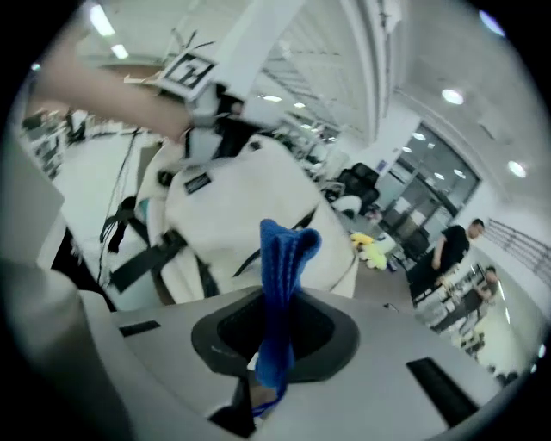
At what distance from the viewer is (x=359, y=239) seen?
1.485 feet

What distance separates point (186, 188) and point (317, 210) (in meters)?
0.233

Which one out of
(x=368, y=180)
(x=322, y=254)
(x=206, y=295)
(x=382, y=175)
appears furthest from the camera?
(x=382, y=175)

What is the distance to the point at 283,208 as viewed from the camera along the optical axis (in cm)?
21.2

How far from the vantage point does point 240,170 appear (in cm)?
20.8

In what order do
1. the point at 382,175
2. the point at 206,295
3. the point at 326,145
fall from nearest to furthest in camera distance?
the point at 206,295 < the point at 326,145 < the point at 382,175

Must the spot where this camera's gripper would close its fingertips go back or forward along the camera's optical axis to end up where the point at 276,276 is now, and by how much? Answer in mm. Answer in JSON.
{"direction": "back", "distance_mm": 21}

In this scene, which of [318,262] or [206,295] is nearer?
[206,295]

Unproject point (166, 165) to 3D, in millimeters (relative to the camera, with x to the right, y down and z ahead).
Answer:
(-207, -104, 184)

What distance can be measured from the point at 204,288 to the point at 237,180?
16.1 cm

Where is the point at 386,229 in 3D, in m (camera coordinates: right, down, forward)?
(4.439, 0.317, 4.397)

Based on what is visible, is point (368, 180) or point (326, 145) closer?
point (368, 180)

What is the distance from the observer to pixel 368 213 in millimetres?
4524

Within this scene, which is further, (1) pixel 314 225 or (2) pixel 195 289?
(1) pixel 314 225

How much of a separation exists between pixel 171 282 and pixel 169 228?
0.071 meters

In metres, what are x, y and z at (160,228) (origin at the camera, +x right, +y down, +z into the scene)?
(-0.156, 0.009, 0.137)

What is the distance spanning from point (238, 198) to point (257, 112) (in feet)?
0.438

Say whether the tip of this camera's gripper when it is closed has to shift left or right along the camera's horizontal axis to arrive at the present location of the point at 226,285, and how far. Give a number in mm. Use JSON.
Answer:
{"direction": "left", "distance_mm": 50}

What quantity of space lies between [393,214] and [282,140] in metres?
5.332

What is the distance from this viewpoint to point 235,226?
166 mm

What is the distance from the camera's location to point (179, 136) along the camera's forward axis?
0.134m

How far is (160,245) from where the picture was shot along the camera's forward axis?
0.120 metres

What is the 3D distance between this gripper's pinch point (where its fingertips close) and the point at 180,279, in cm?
11.1

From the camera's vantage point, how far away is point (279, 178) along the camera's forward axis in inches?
9.02

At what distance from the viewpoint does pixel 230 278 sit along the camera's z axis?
0.442 ft

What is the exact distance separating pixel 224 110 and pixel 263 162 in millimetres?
112

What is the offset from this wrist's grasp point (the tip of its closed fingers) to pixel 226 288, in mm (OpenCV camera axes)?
(-50, 21, 22)
